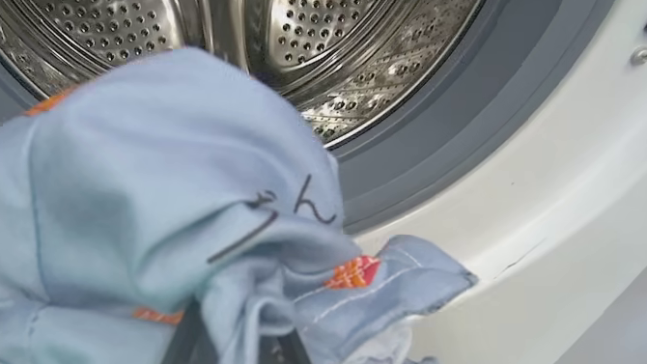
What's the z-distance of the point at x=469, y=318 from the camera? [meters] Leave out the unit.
0.355
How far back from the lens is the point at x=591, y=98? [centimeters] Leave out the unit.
27.8
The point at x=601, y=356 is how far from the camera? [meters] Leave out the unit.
0.708
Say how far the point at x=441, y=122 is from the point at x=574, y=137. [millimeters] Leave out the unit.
75
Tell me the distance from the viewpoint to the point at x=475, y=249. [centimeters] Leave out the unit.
32.3
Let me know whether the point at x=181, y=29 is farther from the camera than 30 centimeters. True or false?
True
